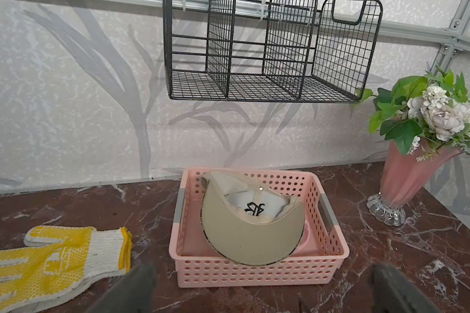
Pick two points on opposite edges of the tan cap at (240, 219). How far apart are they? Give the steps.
Actual span ≈ 16.2 cm
Edges: (201, 212), (303, 230)
Span in the image = sqrt((303 - 201)^2 + (230 - 212)^2) = 104 px
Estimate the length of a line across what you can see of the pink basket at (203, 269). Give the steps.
Actual span ≈ 21.9 cm
Edges: (256, 170), (260, 284)
Span in the image = sqrt((260 - 256)^2 + (284 - 170)^2) = 114 px
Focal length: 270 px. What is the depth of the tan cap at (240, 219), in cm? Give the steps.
Distance from the camera = focal length * actual span / span in the image = 270 * 16.2 / 104 = 42.1 cm
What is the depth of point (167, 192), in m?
0.620
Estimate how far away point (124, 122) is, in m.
0.593
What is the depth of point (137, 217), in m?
0.550
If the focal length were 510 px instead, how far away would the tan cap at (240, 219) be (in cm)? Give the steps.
Distance from the camera = focal length * actual span / span in the image = 510 * 16.2 / 104 = 79.4 cm
